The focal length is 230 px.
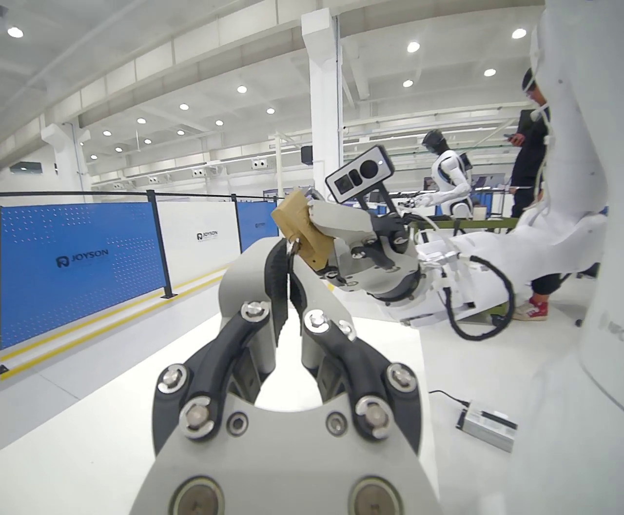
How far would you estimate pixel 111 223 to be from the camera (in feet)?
6.589

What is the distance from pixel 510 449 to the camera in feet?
2.596

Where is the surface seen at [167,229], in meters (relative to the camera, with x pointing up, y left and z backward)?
(0.338, 1.421, -2.565)

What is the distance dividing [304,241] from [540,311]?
2.663 m

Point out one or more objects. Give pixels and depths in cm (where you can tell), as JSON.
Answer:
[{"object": "key", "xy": [291, 247]}, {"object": "lock", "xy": [298, 226], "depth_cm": 14.1}]

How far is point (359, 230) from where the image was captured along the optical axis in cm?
15.6

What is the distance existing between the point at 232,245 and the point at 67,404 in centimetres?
276.3

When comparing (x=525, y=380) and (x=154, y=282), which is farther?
(x=154, y=282)

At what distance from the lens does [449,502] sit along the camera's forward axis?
0.680 m

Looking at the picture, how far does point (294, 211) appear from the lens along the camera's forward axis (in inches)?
5.62

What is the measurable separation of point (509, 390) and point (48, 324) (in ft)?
9.847

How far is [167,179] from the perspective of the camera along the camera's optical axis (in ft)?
22.875

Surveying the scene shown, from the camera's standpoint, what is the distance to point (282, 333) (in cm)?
63.7

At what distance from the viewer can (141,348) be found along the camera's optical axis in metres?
1.625

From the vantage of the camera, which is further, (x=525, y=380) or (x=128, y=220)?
(x=128, y=220)

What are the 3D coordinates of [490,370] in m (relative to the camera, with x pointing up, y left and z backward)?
(-0.646, -1.147, -1.301)

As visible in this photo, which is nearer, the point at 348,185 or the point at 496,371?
the point at 348,185

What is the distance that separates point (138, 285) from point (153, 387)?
7.335 feet
